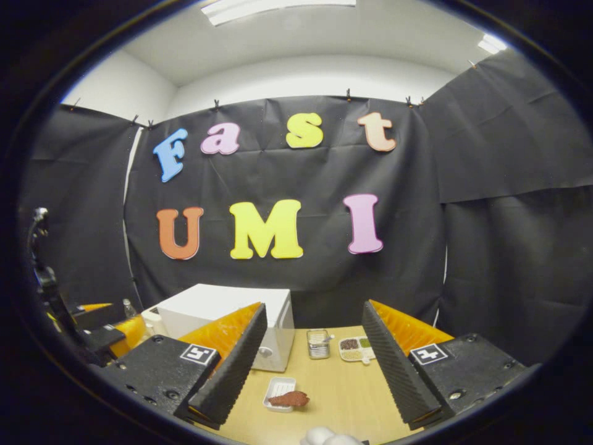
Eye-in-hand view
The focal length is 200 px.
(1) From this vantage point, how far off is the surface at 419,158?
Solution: 0.824 m.
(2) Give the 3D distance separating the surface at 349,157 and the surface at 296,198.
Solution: 0.346 m.
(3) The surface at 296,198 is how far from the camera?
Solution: 0.941 m.
